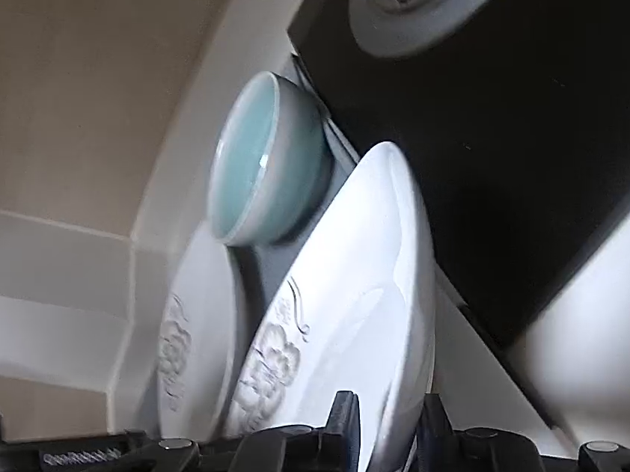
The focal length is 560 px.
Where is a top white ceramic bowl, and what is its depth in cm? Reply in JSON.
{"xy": [271, 151], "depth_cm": 31.0}
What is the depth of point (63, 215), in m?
0.62
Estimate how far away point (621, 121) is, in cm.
18.0
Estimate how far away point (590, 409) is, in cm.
17.6
